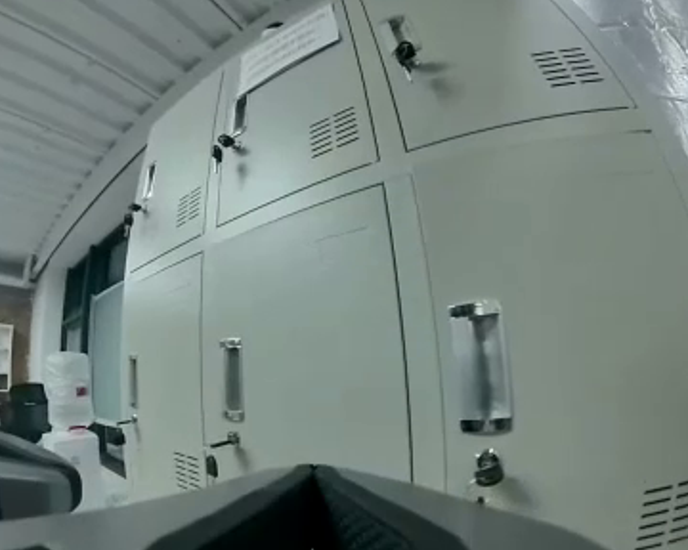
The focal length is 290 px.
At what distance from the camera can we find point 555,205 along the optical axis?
0.779 ft

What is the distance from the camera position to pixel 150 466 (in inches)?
15.00

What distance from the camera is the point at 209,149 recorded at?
0.499 m

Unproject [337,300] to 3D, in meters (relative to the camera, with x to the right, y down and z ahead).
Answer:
(-0.007, 0.027, 0.304)

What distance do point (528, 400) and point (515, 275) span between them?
0.105 m

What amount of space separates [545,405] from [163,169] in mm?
765

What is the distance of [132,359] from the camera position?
1.530 ft

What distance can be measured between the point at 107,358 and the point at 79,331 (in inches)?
37.21

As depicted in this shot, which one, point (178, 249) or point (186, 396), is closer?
point (186, 396)

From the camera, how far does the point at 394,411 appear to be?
0.248 m

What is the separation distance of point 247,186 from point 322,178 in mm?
131

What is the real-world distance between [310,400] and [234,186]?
341 mm

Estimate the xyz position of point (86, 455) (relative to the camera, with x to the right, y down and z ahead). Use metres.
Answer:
(-1.437, 0.956, 1.043)

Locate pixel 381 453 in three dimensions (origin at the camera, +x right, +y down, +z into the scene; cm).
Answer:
(3.9, 16.7, 24.0)

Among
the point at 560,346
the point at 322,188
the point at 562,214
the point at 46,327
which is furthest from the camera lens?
the point at 46,327

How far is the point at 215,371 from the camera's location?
0.358 meters

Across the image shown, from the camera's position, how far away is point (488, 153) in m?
0.276

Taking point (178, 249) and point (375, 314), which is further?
point (178, 249)

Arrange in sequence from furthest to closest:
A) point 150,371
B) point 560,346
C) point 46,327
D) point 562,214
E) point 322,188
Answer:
point 46,327
point 150,371
point 322,188
point 562,214
point 560,346

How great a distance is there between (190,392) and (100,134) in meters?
2.422

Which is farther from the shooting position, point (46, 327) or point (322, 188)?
point (46, 327)

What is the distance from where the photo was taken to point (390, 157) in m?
0.323

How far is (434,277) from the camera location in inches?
10.55
